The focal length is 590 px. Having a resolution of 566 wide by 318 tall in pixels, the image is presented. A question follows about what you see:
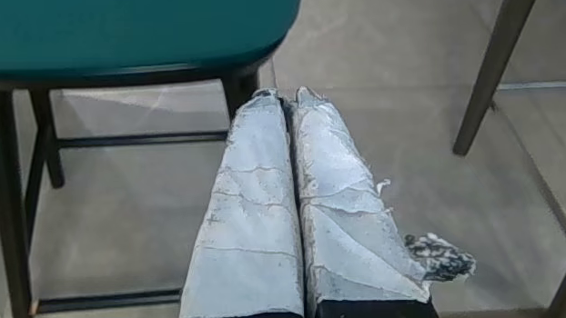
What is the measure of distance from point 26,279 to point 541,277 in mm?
879

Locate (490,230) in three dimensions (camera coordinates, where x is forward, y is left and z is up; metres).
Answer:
(1.181, -0.397, -0.137)

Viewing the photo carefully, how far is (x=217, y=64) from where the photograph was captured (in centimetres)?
56.5

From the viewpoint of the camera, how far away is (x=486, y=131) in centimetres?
139.4

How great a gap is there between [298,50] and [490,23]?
58.2 cm

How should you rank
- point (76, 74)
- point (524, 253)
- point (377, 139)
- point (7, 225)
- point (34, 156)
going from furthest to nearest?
1. point (377, 139)
2. point (524, 253)
3. point (34, 156)
4. point (7, 225)
5. point (76, 74)

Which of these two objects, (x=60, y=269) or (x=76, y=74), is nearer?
(x=76, y=74)

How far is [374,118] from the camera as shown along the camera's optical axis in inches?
55.19

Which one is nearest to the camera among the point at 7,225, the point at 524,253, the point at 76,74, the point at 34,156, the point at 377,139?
the point at 76,74

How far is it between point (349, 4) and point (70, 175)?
3.260 feet

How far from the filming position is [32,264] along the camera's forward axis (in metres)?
1.042

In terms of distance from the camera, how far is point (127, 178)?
47.50 inches

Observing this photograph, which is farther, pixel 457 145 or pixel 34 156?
pixel 457 145

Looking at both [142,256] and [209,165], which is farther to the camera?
[209,165]

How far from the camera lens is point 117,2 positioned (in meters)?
0.480

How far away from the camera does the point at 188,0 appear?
49.2 centimetres

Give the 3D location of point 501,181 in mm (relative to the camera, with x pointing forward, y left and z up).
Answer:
(1282, -454, -45)

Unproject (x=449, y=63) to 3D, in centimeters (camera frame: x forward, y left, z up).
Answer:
(157.9, -43.0, 25.2)

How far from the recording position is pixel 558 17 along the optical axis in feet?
5.821

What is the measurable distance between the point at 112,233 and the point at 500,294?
714 millimetres

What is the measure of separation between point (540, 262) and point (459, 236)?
14.6 centimetres

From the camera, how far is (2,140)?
2.105 ft

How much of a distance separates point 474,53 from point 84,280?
1159mm
